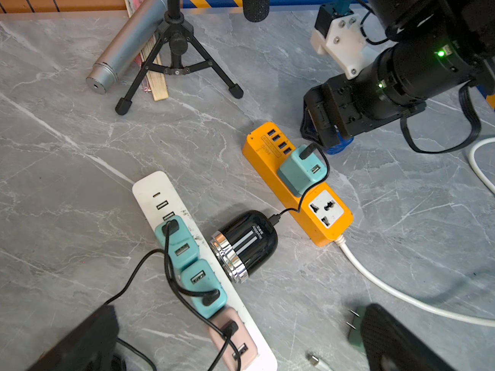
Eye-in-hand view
- How much further along its pointing direction must the tool tip go to reach the level of the tripod near [174, 29]?
- Approximately 28.0 cm
- Along the hand's own axes, what displacement gets it to the silver metal cylinder near [111, 65]?
- Left: 16.2 cm, then up: 5.6 cm, then forward: 27.9 cm
- Looking at this frame, should the TCP go left to align with the tripod near [174, 29]?
- Yes
- To aim at the tripod near [174, 29], must I shift up or down in what my camera sees?
- Up
